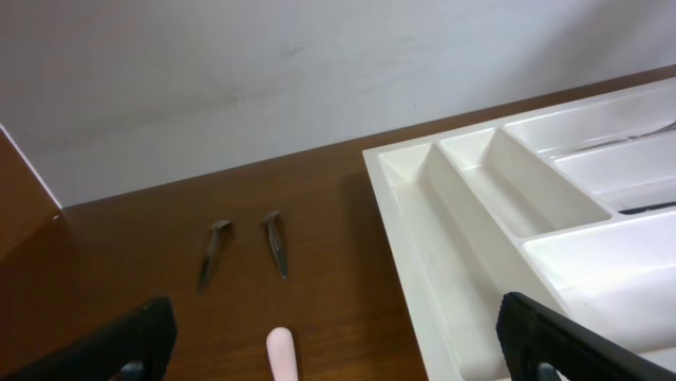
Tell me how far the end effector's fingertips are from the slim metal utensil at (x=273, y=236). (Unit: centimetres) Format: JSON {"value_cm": 33.3}
